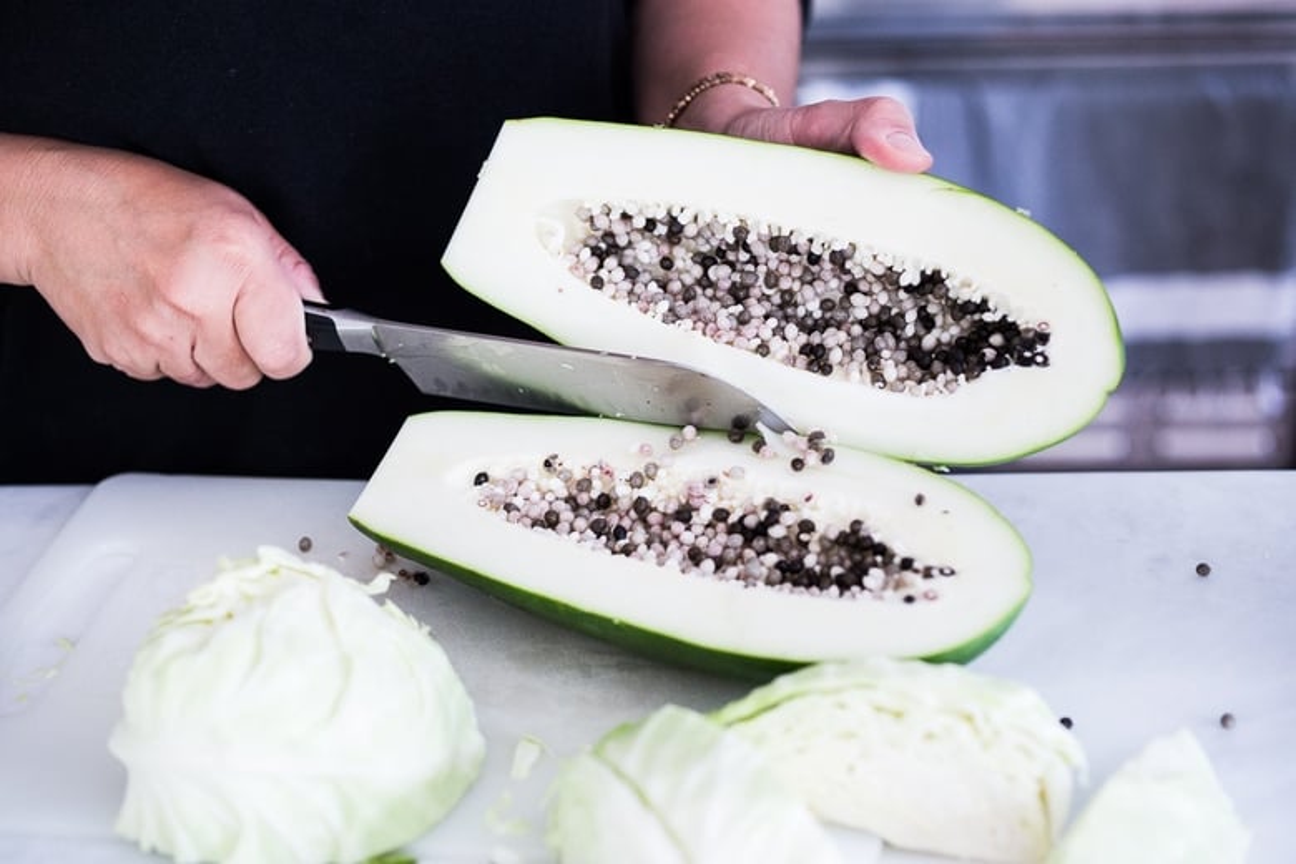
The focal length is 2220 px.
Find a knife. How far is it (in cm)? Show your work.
Position in the image: (542, 374)
Edge pixels: (306, 331), (788, 424)
Size in pixels = sqrt((788 - 306)^2 + (424 - 331)^2) = 491 px
Real size ≈ 18.6 cm
Distance from the camera = focal length * real size / size in pixels = 2220 * 18.6 / 491 = 84.1 cm
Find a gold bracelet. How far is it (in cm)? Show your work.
Position in the image: (718, 82)
Edge pixels: (667, 115), (768, 85)
Size in pixels = sqrt((768 - 667)^2 + (115 - 85)^2) = 105 px
Real size ≈ 4.6 cm
Distance from the camera = focal length * real size / size in pixels = 2220 * 4.6 / 105 = 97.3 cm
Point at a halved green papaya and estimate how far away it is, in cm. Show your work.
Position in the image: (698, 537)
Edge pixels: (364, 487), (1027, 592)
Size in pixels = sqrt((1027 - 364)^2 + (592 - 487)^2) = 671 px
Real size ≈ 24.1 cm
Distance from the camera = focal length * real size / size in pixels = 2220 * 24.1 / 671 = 79.7 cm
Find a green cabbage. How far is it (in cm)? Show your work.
Position in the image: (919, 755)
Edge pixels: (726, 705), (1069, 795)
Size in pixels = sqrt((1069 - 726)^2 + (795 - 705)^2) = 355 px
Real size ≈ 11.4 cm
Distance from the camera = focal length * real size / size in pixels = 2220 * 11.4 / 355 = 71.3 cm
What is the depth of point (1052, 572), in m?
0.853
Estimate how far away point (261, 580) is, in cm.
73.9
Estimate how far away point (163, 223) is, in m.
0.859
